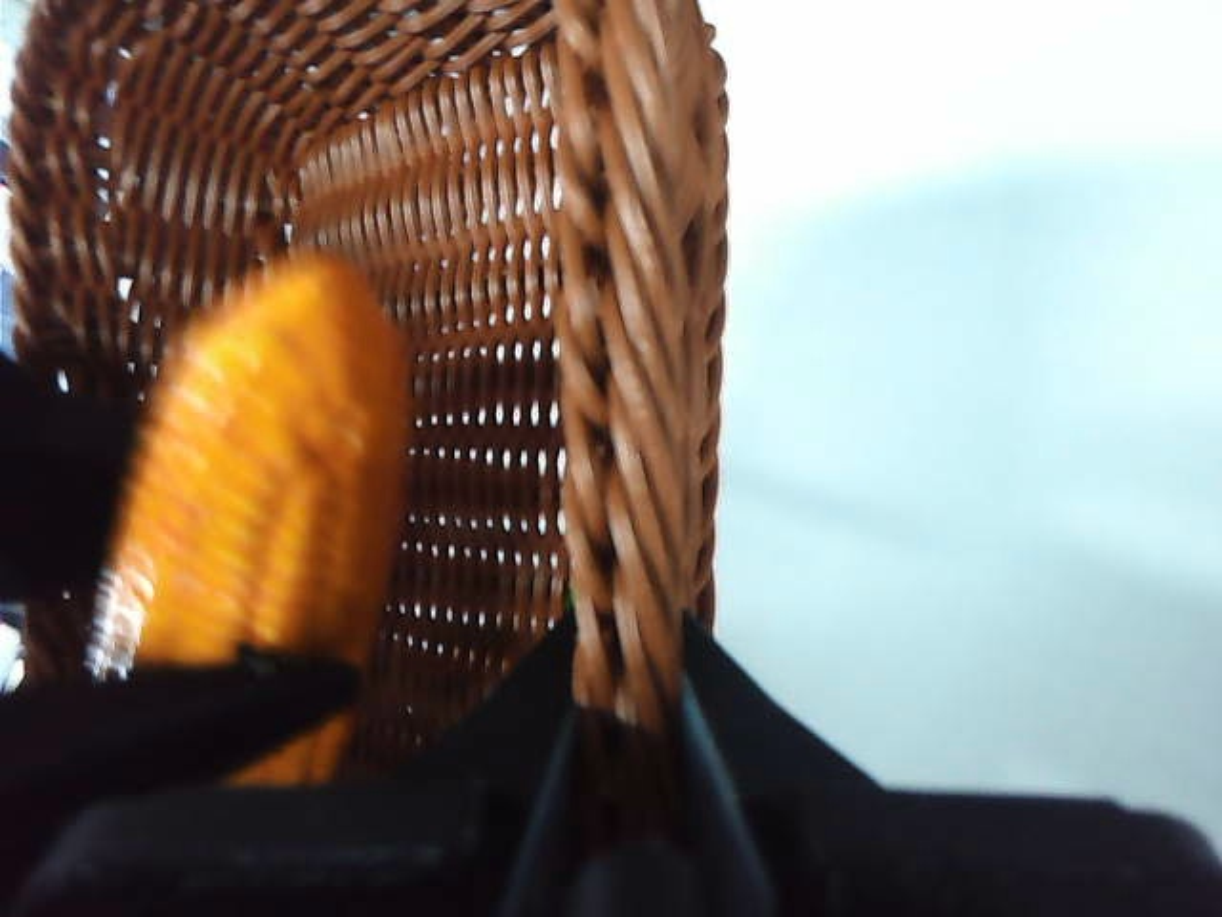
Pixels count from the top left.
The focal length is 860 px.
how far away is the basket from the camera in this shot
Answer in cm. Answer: 19.8
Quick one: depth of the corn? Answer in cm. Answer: 15.5
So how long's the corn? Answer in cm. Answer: 7.7
